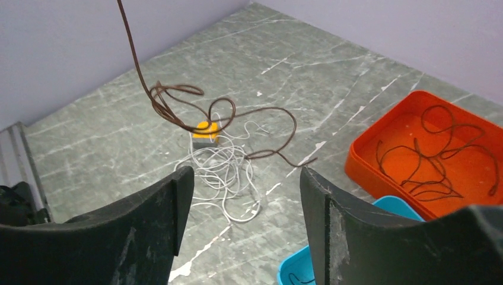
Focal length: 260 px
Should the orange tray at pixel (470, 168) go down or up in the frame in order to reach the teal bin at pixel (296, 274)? down
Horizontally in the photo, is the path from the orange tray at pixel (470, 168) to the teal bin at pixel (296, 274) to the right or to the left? left
